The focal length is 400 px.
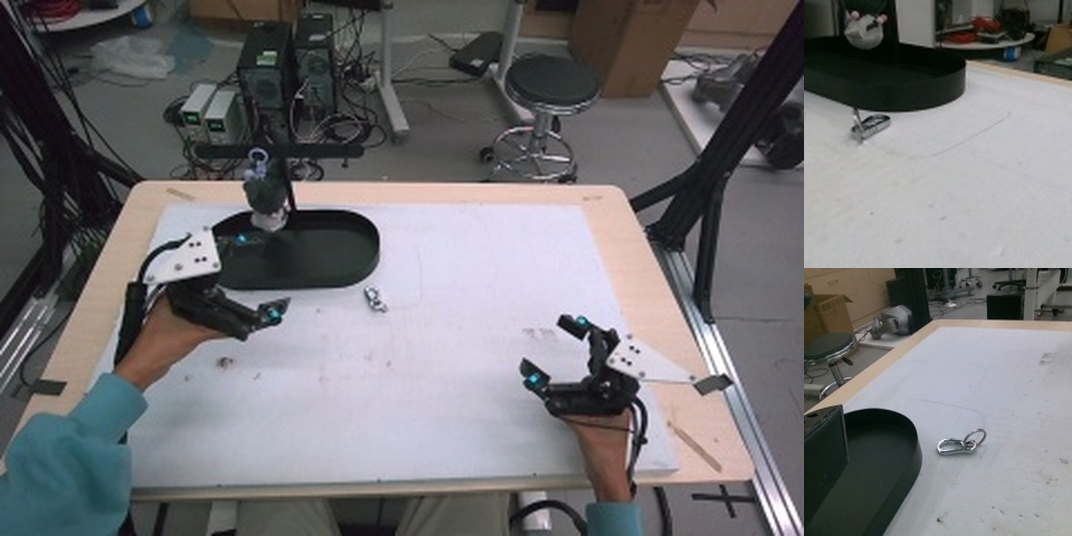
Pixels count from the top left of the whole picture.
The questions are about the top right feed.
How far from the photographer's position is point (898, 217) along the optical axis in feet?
0.809

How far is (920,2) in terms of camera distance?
98.05 inches

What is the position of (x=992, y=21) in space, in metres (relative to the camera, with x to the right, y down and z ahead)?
(0.406, -0.859, 3.026)

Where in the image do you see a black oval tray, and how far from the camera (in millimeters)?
[922, 83], 394 millimeters

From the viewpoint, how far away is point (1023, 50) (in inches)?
126.72

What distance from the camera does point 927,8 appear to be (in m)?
2.546

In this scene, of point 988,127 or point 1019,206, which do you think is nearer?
point 1019,206

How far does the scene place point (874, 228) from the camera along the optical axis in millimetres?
238

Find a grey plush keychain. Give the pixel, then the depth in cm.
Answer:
(863,8), 50.4 cm

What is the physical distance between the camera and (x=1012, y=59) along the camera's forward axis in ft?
9.802

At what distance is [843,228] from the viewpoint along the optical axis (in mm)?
237

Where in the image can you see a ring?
[869, 125]

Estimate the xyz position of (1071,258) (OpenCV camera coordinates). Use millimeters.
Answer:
(69, 64, 217)

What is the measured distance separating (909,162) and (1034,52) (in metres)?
3.076

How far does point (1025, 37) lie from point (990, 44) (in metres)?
0.348

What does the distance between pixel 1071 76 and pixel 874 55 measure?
1.162 m

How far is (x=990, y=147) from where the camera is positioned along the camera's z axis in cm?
33.0

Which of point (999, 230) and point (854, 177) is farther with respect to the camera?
point (854, 177)

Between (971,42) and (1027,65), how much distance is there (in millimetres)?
427

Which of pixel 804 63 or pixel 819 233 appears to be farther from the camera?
pixel 804 63
